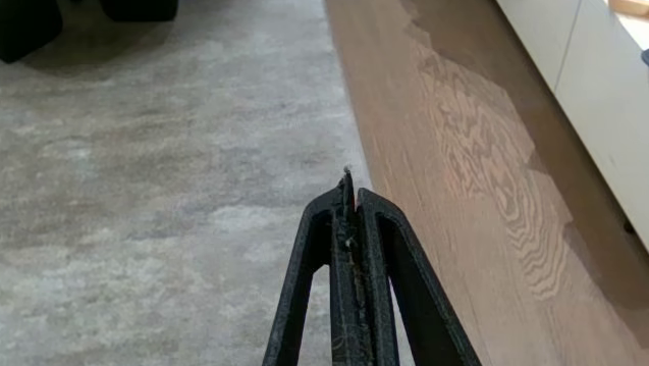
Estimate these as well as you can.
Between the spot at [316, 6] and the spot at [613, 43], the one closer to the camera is the spot at [613, 43].
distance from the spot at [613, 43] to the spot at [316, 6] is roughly 3.4 feet
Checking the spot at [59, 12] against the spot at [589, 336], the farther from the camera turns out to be the spot at [59, 12].
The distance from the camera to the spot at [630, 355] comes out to 4.0 feet.
